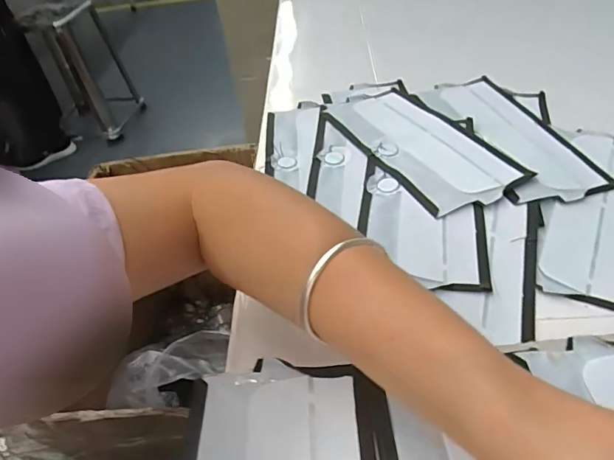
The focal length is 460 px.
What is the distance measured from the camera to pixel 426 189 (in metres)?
0.425

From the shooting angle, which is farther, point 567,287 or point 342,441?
point 567,287

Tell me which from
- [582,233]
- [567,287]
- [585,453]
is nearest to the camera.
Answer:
[585,453]

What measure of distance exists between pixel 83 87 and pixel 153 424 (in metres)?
1.877

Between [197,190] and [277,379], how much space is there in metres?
0.127

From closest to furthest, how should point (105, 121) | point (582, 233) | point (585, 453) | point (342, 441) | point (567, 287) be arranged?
point (585, 453)
point (342, 441)
point (567, 287)
point (582, 233)
point (105, 121)

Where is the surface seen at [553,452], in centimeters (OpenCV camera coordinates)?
(8.4, 7.5, 15.6)

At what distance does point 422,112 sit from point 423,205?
145 mm

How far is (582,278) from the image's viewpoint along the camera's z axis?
349 mm

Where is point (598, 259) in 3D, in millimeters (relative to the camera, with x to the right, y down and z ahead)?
(229, 23, 360)

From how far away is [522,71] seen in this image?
1.604 m

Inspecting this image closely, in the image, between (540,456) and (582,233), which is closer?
(540,456)

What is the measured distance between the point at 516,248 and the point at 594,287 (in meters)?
0.060

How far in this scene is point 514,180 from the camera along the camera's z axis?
417mm

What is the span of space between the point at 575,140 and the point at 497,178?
0.124 meters

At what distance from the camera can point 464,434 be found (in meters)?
0.184

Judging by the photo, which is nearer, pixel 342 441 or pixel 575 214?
pixel 342 441

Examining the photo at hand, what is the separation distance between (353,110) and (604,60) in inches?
48.78

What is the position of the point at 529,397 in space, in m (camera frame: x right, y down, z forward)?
(0.082, 0.062, 0.170)

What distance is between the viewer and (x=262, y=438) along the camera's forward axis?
10.37 inches

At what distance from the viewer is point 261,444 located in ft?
0.855

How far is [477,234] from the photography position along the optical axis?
15.10 inches

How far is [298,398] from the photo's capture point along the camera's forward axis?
27.8 cm
